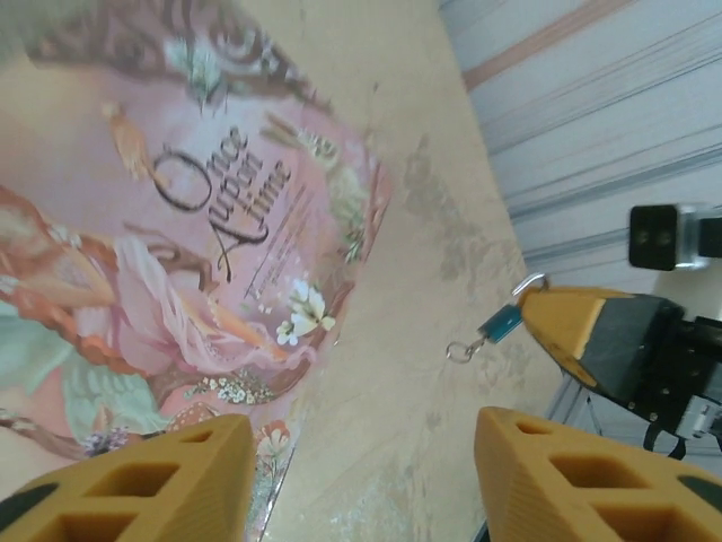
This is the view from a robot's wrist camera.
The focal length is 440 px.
How far is the padlock seen at column 500, row 324 from me, looking through this camera?
[A] 26.0 cm [B] 80.4 cm [C] 45.7 cm [D] 14.8 cm
-> A
I'd like the distance from the camera to the pink illustrated tin seen at column 169, row 225.
[A] 18.5 cm [B] 10.8 cm [C] 31.9 cm
-> A
Distance of the spot at column 533, row 291 from the lens?
[A] 13.0 cm [B] 25.9 cm
-> B
Compare the spot at column 423, row 444 with the spot at column 577, row 283: which one is closer to the camera?
[A] the spot at column 423, row 444 [B] the spot at column 577, row 283
-> A
What's the depth to the spot at column 450, row 411?
[A] 77.0 cm [B] 44.1 cm [C] 134.5 cm
-> B
